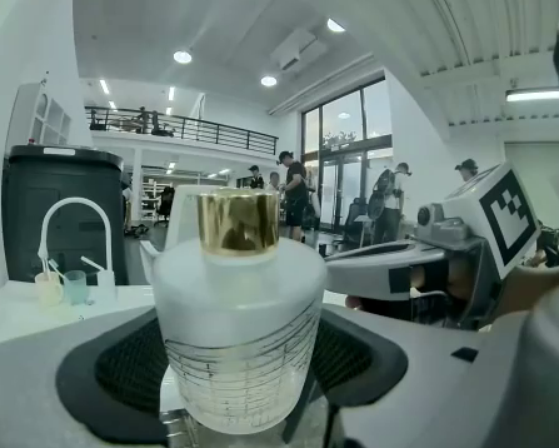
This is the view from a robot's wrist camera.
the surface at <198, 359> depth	67 millimeters
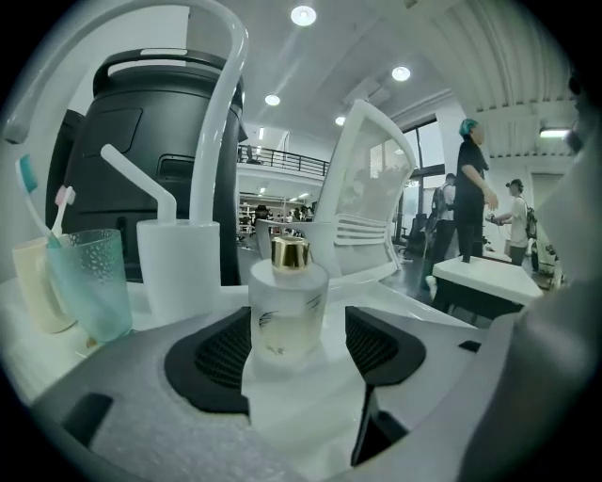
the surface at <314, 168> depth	5770 millimeters
